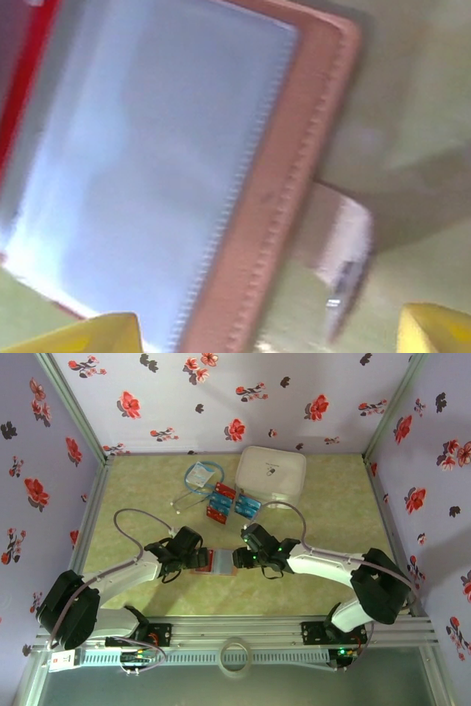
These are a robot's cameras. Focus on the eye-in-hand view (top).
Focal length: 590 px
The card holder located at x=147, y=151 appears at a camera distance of 16.3 cm.
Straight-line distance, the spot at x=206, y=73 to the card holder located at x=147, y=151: 2.7 cm.
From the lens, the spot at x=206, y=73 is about 15.5 cm away.
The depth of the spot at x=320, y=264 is 15.4 cm.
